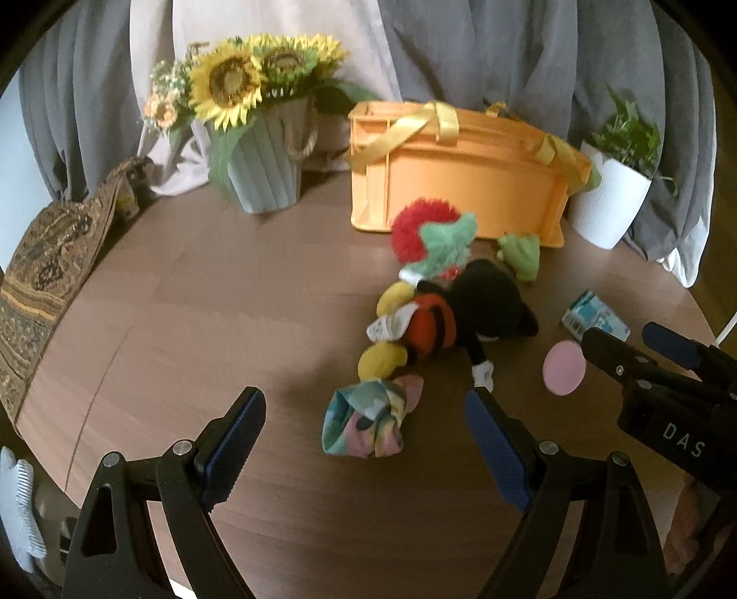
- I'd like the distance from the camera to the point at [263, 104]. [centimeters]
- Close to 24.2 cm.
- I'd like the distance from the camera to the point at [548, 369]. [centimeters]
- Close to 18.2 cm.
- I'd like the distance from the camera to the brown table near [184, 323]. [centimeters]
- Close to 24.1 cm.
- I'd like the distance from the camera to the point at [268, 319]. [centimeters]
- Close to 24.4 cm.
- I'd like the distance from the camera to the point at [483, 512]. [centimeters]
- Close to 13.4 cm.
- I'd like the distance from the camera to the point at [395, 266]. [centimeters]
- Close to 29.2 cm.
